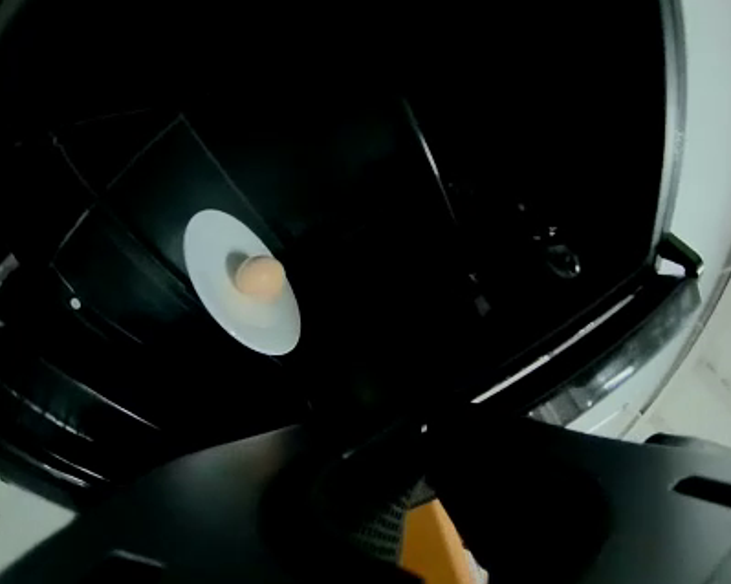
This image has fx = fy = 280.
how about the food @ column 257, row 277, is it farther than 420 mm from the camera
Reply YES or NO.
NO
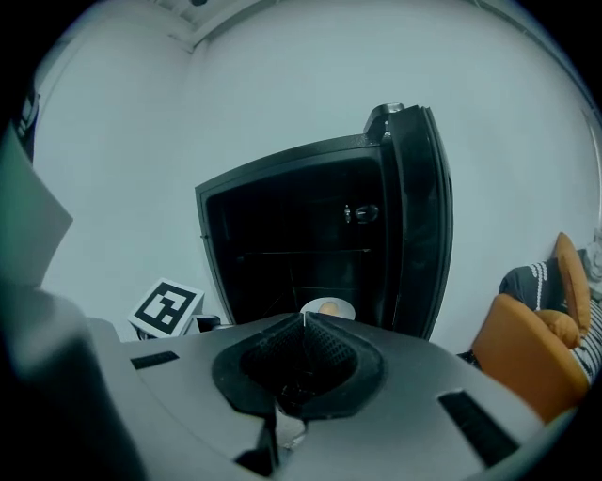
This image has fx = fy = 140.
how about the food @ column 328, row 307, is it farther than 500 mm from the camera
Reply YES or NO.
NO
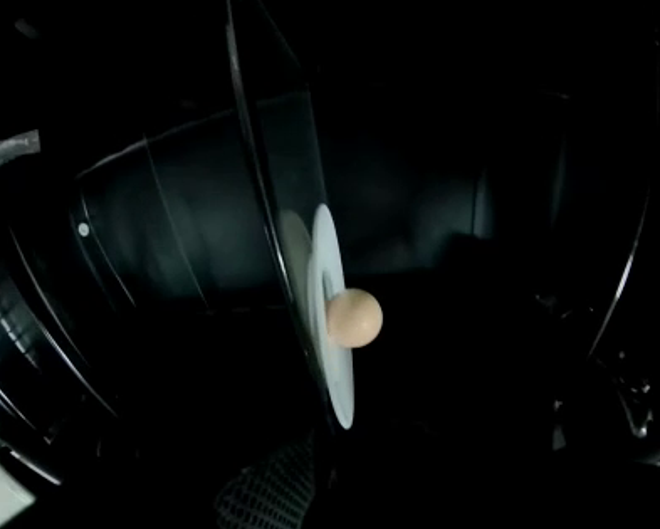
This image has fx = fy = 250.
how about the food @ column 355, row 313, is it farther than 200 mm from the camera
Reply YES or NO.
NO
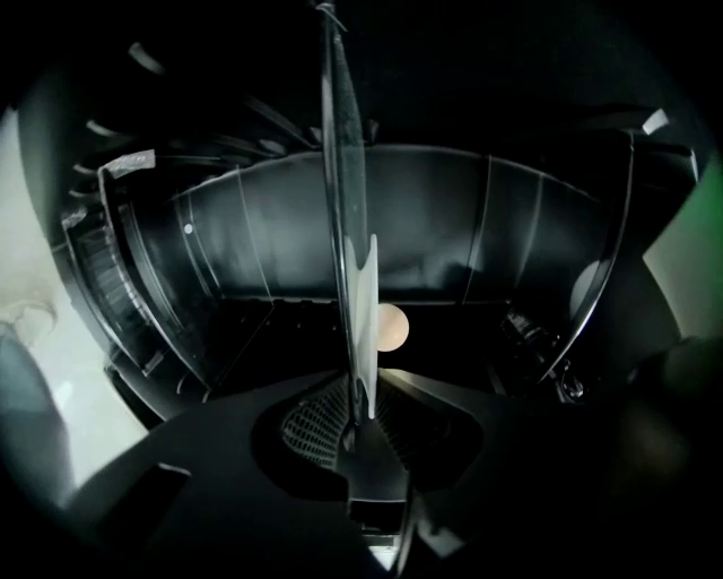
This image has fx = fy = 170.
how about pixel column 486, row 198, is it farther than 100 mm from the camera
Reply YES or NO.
YES
